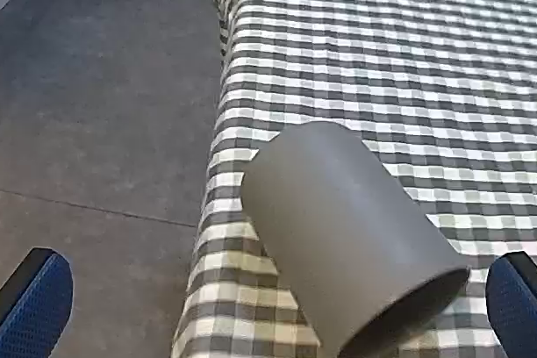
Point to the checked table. [430, 68]
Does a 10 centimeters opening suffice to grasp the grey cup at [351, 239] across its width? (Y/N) Y
